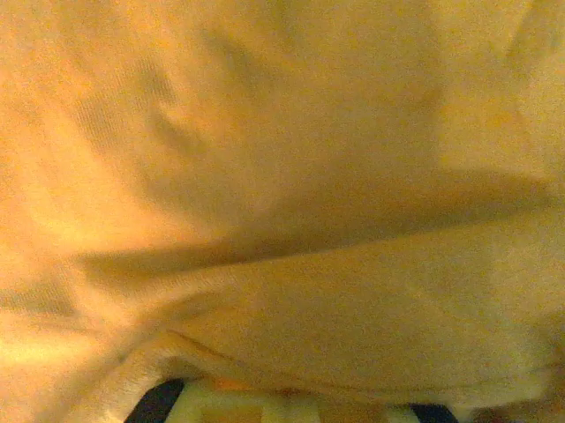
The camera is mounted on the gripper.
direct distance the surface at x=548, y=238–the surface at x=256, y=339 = 2.9 in.
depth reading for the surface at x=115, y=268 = 3.6 in.
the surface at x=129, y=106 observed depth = 3.2 in.
